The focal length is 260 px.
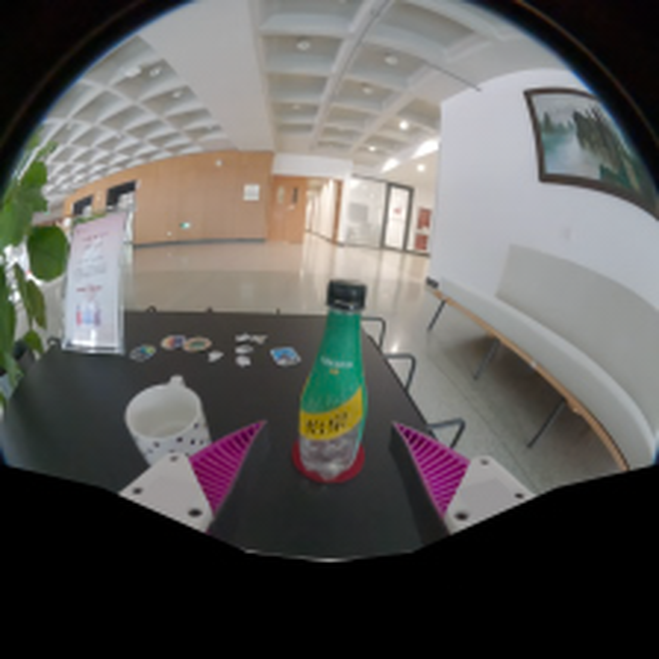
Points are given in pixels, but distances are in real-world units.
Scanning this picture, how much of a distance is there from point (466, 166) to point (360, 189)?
453.4 centimetres

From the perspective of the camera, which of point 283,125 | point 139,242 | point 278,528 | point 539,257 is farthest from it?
point 139,242

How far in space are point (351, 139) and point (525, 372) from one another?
20.536 ft

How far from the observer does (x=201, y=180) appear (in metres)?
5.781

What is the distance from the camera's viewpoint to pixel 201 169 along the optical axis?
563.8 centimetres

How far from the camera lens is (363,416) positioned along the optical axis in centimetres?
22.2

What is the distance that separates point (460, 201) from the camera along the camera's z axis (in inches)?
99.60

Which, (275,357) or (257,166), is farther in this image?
(257,166)

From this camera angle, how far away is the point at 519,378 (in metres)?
1.248

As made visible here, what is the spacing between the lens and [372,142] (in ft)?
16.823

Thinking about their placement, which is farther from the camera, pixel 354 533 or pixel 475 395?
pixel 475 395

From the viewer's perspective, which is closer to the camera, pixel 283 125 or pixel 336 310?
pixel 336 310

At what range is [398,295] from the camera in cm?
279.6

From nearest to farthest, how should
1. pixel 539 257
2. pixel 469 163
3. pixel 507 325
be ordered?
pixel 507 325
pixel 539 257
pixel 469 163

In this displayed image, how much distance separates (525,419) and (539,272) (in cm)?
106.7

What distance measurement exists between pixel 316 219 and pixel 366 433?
739.4cm

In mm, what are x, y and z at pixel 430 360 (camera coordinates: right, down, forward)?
(582, 182, 1396)

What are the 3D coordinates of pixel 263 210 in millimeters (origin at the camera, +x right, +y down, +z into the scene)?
(-1859, -3307, 6492)

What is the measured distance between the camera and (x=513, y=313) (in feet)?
3.400

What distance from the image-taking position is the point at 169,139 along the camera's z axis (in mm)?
3989

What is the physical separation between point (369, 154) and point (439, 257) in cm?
484.2

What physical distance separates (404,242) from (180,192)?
6803mm

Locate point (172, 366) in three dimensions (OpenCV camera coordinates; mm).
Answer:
(-299, 71, 418)
